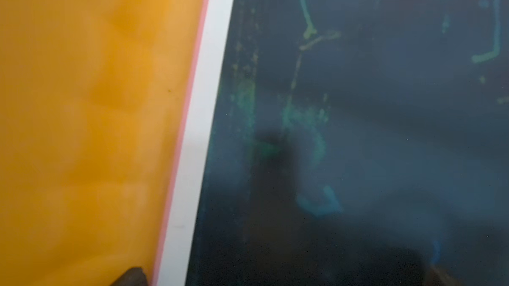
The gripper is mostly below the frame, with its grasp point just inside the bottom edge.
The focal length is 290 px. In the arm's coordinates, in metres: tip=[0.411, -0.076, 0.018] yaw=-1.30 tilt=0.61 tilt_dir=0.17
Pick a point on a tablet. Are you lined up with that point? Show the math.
Tablet: at (433, 101)
Going straight down, the gripper lands at: (287, 283)
Error right in the image ≈ 0.053 m
Error up in the image ≈ 0.058 m
Image right, in the arm's axes = (cos(yaw), sin(yaw)) = (cos(-1.30), sin(-1.30)) = (0.267, -0.964)
Image up, in the arm's axes = (-sin(yaw), cos(yaw)) = (0.964, 0.267)
Move = error right * image right + error up * image up = 0.053 * (0.267, -0.964) + 0.058 * (0.964, 0.267) = (0.070, -0.036) m
New position = tip + move = (0.411, -0.076) + (0.070, -0.036) = (0.481, -0.112) m
Length of the move = sqrt(0.070^2 + (-0.036)^2) = 0.079 m
Lined up (within 0.02 m)? 0.079 >= 0.02, so no
